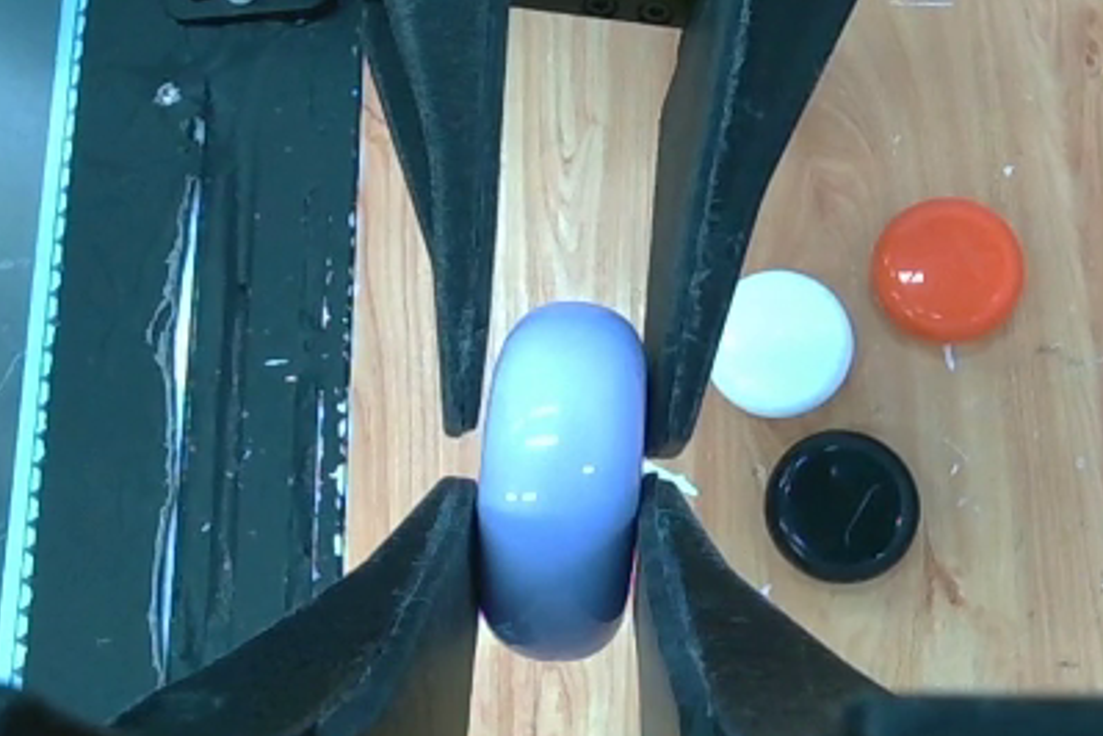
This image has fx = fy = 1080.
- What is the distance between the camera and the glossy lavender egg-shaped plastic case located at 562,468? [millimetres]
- 128 mm
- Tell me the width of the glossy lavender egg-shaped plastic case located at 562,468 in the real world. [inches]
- 0.8 in
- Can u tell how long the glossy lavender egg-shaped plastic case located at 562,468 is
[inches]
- 1.8 in
